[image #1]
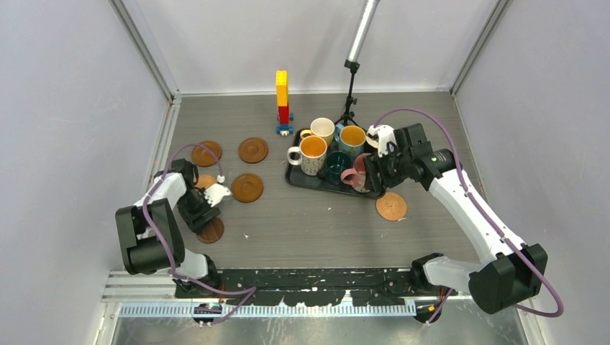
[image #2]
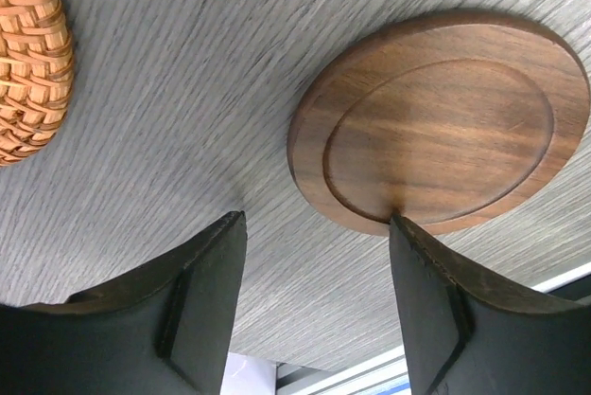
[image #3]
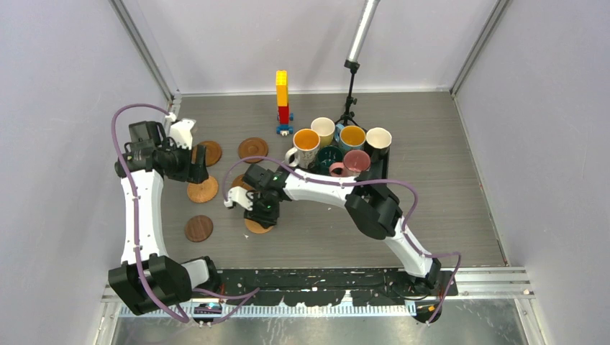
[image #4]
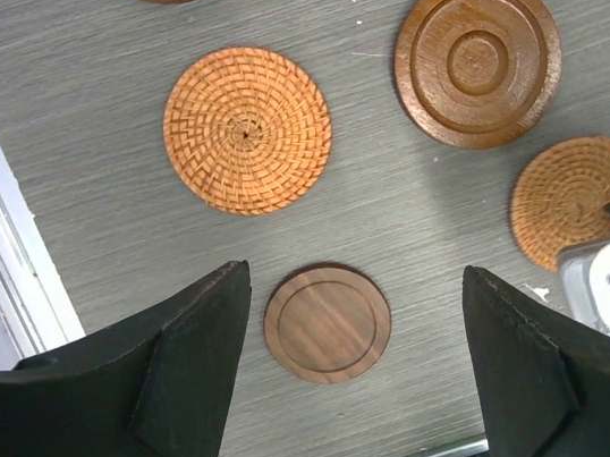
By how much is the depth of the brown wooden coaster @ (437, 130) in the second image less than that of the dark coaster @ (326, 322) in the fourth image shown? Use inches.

8.9 inches.

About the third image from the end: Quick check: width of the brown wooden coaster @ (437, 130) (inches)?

3.4 inches.

